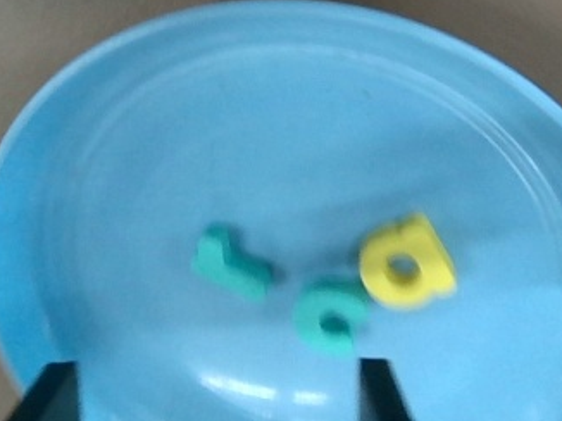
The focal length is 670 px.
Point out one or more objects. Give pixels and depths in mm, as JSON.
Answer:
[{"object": "bright blue round plate", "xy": [535, 147], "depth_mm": 173}]

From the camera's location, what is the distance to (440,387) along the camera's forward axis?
0.226m

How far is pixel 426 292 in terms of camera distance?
0.658 ft

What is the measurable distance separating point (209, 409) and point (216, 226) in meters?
0.075

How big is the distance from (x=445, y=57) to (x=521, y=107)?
0.91 inches

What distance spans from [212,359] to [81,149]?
0.087m

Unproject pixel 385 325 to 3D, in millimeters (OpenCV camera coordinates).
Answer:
(33, 36, 218)

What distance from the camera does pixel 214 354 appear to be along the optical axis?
234mm

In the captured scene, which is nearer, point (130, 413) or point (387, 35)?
point (387, 35)

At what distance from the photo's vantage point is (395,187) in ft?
0.634

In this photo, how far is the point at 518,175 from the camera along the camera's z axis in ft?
0.597

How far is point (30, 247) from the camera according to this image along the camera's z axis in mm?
208

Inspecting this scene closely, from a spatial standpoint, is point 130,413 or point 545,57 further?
point 130,413

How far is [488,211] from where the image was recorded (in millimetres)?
191

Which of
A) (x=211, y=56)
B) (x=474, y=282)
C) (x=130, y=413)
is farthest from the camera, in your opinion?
(x=130, y=413)

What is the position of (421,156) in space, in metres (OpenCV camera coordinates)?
(0.039, -0.015, 0.187)

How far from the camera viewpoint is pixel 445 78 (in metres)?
0.169

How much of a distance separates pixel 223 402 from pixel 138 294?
0.052 metres
